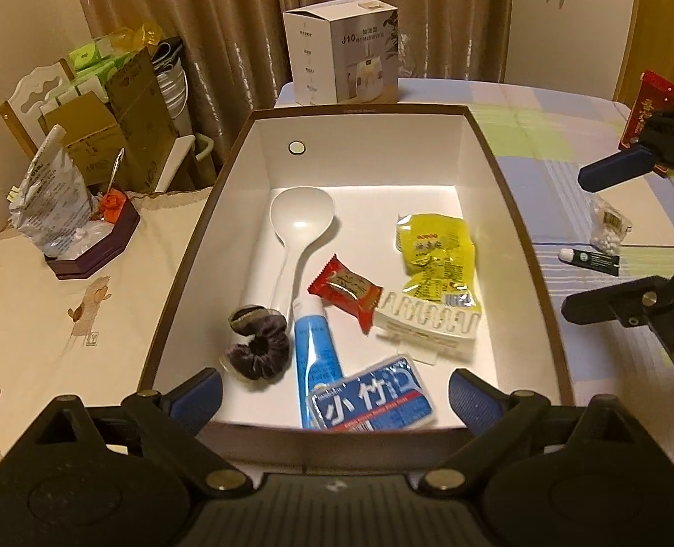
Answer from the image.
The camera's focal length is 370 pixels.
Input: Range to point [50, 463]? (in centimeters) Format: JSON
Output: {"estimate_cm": 5.1}
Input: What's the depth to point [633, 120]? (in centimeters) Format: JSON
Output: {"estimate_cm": 45.0}
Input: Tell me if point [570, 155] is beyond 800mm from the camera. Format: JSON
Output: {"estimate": false}
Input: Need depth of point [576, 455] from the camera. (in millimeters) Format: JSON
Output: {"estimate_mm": 57}
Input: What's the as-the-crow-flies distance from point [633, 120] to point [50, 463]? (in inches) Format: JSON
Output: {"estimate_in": 29.6}
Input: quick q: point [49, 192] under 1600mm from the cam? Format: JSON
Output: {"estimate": true}
